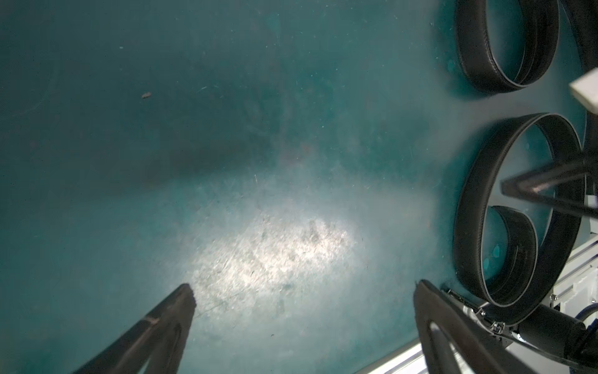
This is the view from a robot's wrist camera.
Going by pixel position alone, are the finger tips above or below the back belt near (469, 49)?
The finger tips appear below the back belt near (469, 49) in the picture.

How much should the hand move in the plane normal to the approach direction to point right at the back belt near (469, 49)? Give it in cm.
Go 21.8cm right and 11.0cm up.

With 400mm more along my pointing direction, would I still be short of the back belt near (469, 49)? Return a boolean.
False

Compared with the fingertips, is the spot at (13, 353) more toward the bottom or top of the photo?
The spot at (13, 353) is closer to the bottom edge than the fingertips.

